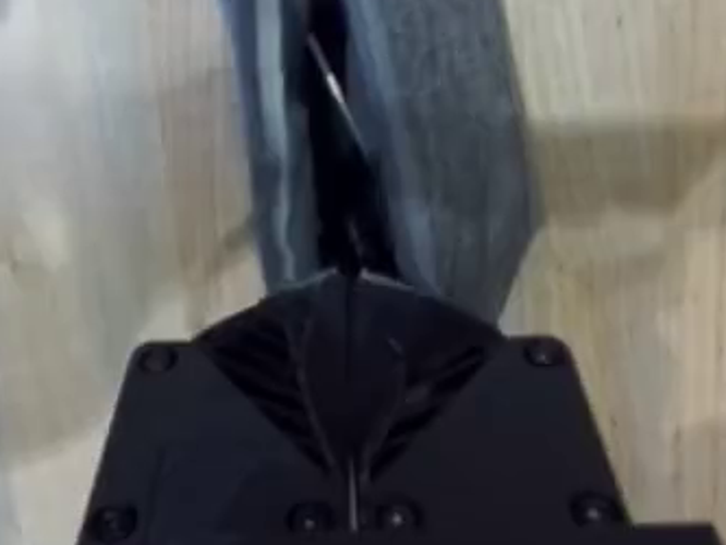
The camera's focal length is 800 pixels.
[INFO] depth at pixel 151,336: 324 millimeters
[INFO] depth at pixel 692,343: 285 millimeters
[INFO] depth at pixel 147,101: 304 millimeters
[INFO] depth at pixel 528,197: 278 millimeters
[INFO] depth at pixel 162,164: 308 millimeters
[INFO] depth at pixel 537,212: 285 millimeters
